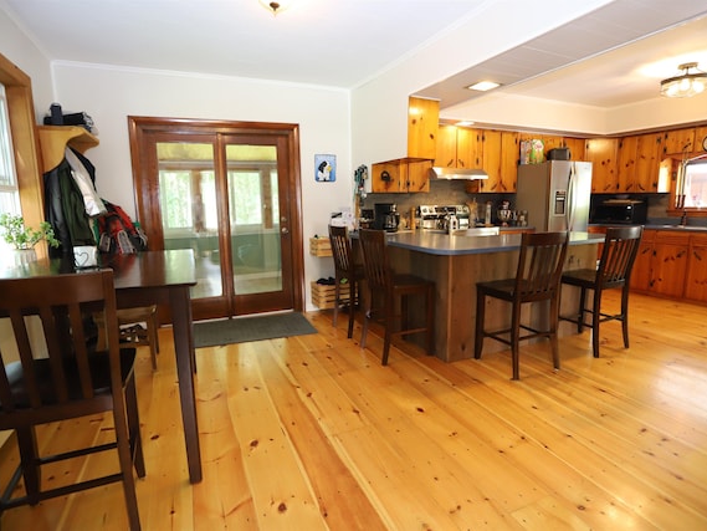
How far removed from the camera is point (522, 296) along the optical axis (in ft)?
8.69

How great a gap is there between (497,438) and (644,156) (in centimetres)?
514

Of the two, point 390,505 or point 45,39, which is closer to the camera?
point 390,505

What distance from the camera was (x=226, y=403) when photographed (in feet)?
8.03

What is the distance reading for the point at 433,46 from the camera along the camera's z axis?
310 centimetres

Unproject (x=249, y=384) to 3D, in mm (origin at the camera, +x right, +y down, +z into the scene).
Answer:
(-702, 804, 2695)

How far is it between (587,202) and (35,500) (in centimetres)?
592

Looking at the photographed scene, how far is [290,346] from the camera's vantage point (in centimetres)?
340

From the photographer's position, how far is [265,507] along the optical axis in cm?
160

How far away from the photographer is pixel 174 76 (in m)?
3.74

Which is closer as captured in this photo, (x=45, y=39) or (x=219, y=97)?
(x=45, y=39)

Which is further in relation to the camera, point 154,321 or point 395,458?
point 154,321

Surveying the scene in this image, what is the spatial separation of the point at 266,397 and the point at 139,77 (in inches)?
122

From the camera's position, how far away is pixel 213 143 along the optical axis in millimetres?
4024

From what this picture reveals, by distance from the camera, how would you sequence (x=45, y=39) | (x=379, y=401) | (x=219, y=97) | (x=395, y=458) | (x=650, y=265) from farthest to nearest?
(x=650, y=265) > (x=219, y=97) > (x=45, y=39) > (x=379, y=401) > (x=395, y=458)

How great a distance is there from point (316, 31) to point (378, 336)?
2.49 metres

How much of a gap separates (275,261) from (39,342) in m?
2.24

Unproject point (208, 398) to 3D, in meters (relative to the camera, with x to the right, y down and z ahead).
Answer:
(-0.91, 0.84, 2.52)

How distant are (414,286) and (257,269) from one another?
2.07 m

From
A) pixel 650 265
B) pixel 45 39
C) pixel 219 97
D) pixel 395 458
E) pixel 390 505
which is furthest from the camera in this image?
pixel 650 265

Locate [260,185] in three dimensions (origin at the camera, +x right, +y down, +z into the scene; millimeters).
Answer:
(-988, -843, 4250)

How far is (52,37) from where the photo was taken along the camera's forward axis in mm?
2953

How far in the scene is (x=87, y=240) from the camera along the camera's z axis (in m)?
2.88
